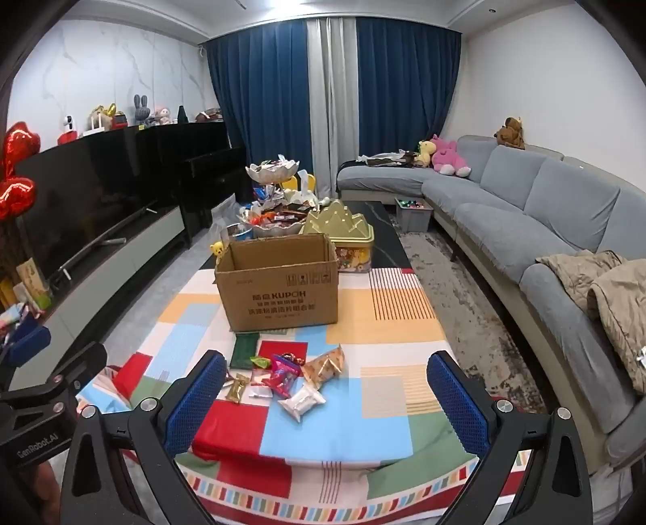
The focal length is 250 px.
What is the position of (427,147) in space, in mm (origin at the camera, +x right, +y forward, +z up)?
(1102, 2289, 1422)

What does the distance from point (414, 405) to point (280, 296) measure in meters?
0.31

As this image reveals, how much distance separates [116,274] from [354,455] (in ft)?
4.97

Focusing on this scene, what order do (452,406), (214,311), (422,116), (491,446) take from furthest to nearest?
(422,116) > (214,311) > (452,406) > (491,446)

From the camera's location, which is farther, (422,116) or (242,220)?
(422,116)

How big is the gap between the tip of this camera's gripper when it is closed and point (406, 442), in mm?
292

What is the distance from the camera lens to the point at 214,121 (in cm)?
227.0

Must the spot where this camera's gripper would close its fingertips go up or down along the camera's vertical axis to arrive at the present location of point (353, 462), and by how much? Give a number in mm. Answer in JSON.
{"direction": "down", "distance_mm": 224}

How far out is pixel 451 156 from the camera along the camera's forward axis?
6.745 ft

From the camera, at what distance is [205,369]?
86mm

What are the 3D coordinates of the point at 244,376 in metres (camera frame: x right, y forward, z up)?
(-0.150, 0.410, -0.179)

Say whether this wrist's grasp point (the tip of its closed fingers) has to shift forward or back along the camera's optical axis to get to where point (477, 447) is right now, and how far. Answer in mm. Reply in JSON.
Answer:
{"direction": "back", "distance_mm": 72}

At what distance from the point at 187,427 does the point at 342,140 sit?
2.97 meters

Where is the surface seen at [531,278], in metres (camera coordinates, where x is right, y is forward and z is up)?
(0.757, 0.690, -0.001)

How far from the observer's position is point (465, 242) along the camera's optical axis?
1.29 metres

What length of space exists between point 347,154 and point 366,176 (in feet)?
2.80

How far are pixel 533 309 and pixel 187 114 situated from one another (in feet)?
11.05

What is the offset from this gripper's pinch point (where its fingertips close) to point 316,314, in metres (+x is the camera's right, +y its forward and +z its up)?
(-0.022, 0.373, -0.038)

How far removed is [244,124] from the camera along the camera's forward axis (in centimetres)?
241.1

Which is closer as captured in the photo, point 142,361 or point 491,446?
point 491,446

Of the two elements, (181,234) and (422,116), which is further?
(422,116)

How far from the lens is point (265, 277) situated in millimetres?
437

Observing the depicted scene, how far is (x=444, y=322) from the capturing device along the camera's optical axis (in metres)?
1.04

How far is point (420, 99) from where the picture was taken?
7.098 ft

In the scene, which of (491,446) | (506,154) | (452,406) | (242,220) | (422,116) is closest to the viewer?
(491,446)

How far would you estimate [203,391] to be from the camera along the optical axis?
0.269 feet

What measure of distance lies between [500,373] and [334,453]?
84.7 cm
